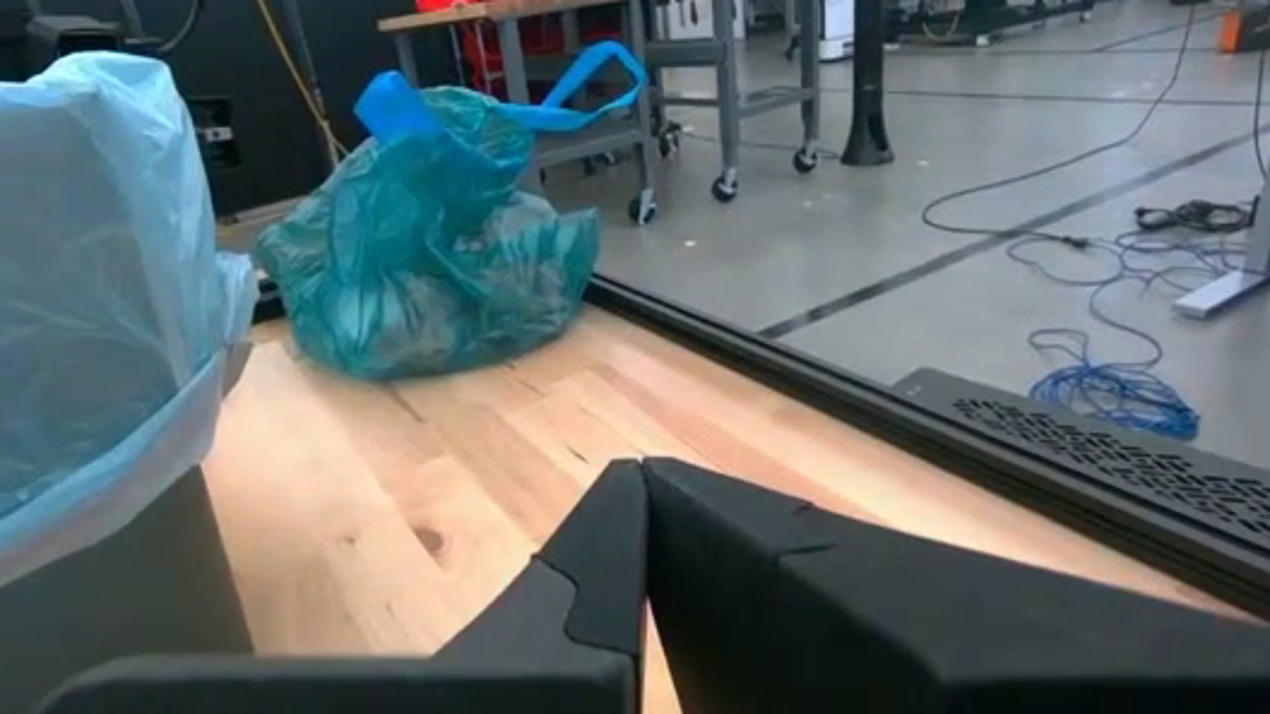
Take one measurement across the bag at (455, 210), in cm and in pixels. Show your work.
Physical span ≈ 20.9 cm
Opposite edges: (439, 90), (477, 364)
Apparent span = sqrt((477 - 439)^2 + (364 - 90)^2) = 277 px
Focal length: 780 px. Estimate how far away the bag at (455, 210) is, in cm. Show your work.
Depth = focal length * physical span / apparent span = 780 * 20.9 / 277 = 58.9 cm
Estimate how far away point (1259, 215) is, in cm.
210.5
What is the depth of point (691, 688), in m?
0.084
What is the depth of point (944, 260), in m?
2.566
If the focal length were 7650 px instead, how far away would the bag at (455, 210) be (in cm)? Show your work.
Depth = focal length * physical span / apparent span = 7650 * 20.9 / 277 = 577.2 cm
